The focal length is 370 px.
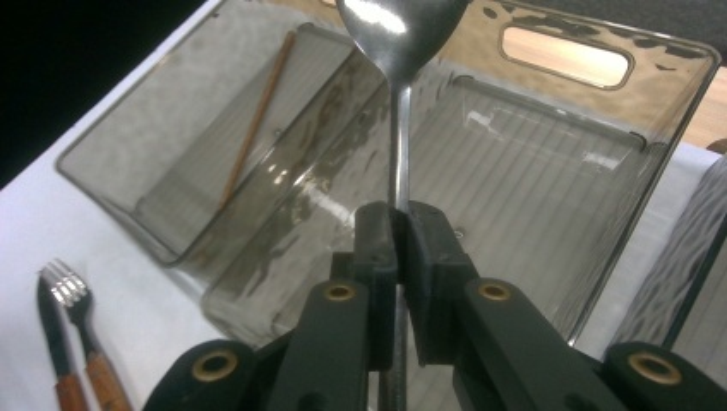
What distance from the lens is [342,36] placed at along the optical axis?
370 mm

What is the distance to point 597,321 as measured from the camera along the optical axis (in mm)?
214

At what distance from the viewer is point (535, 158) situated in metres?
0.267

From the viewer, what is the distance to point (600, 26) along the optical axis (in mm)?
218

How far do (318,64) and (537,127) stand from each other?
0.682ft

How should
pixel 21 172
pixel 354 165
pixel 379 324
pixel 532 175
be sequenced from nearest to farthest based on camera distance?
pixel 379 324
pixel 532 175
pixel 354 165
pixel 21 172

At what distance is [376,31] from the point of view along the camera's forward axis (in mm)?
83

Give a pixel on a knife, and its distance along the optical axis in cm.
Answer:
(48, 322), 29.4 cm

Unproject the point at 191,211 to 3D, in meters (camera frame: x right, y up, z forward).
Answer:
(-0.145, -0.004, 0.314)

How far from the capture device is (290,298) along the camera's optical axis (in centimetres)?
26.1

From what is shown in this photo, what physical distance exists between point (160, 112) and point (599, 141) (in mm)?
347

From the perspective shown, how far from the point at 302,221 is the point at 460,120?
14.7 centimetres

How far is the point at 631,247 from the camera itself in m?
0.227

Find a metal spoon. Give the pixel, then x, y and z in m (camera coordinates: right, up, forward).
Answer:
[396, 52], at (0.008, 0.035, 0.085)

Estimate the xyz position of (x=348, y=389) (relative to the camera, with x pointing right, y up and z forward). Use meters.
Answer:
(-0.002, -0.023, 0.047)

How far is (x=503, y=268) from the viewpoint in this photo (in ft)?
0.784

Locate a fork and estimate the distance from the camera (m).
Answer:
[74,297], 0.300 m

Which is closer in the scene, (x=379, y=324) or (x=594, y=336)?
(x=379, y=324)

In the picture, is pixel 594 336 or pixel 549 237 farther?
pixel 549 237

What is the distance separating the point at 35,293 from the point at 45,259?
0.102 ft
